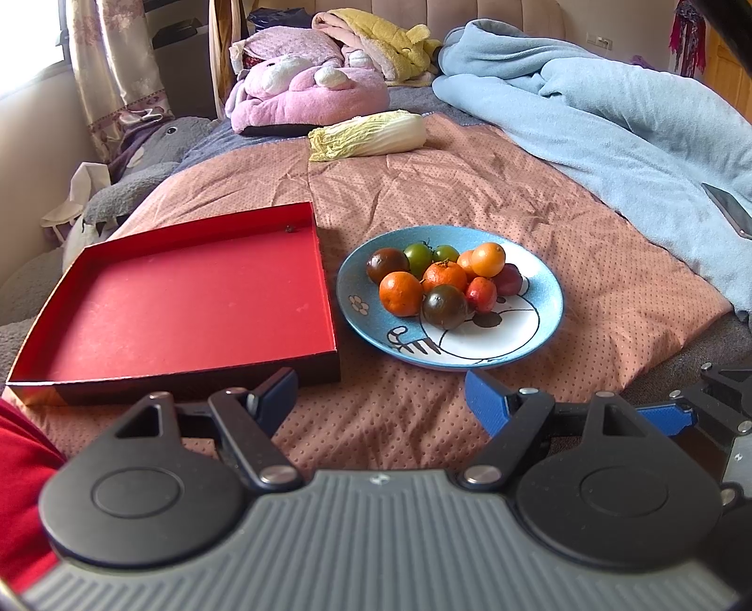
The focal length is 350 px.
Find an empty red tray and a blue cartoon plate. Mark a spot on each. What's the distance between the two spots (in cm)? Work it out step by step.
Empty red tray: at (188, 301), depth ~ 32.2 cm
Blue cartoon plate: at (541, 306), depth ~ 30.3 cm
Offset in the image plane ~ 34.8 cm
Depth offset = 32.2 - 30.3 = 1.9 cm
Total distance = sqrt(offset in the image plane**2 + depth offset**2) = sqrt(34.8**2 + 1.9**2) = 34.9 cm
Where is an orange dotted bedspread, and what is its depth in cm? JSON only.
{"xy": [470, 188], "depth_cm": 48.7}
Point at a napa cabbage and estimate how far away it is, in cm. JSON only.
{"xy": [372, 137], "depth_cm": 57.1}
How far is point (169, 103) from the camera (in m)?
1.25
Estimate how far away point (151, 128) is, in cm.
114.1
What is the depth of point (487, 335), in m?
0.29
